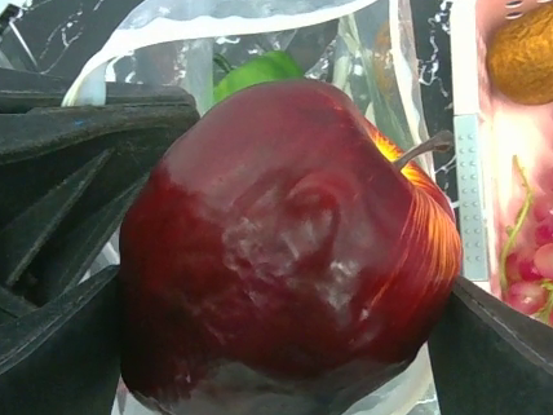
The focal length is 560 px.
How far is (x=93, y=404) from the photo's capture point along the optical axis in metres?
0.12

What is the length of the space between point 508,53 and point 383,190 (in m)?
0.21

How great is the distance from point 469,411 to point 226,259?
0.06 meters

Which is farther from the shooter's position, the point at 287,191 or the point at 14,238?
the point at 14,238

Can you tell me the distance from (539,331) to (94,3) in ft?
1.47

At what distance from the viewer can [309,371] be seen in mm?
108

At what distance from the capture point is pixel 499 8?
27.6 cm

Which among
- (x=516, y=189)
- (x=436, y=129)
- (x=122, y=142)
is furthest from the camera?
(x=436, y=129)

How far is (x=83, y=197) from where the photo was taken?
167 millimetres

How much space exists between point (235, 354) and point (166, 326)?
0.02 m

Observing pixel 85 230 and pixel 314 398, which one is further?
pixel 85 230

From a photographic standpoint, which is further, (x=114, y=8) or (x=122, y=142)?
(x=114, y=8)

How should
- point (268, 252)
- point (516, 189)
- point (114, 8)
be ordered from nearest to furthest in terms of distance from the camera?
point (268, 252), point (516, 189), point (114, 8)

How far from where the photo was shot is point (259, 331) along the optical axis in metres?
0.11

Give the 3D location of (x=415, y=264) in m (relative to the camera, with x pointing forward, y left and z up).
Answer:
(0.108, -0.027, -0.011)

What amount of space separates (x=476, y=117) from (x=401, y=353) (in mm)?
178

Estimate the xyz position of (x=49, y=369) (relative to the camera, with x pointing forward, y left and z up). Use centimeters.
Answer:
(9.6, 3.9, -2.8)

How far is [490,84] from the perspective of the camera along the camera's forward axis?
1.007 ft

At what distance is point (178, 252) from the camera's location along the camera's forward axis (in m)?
0.11

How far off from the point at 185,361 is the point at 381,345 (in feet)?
0.13

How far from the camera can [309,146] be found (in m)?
0.11

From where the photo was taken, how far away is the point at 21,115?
0.457ft

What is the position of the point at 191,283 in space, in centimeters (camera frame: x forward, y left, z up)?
(11.1, 1.7, -1.5)
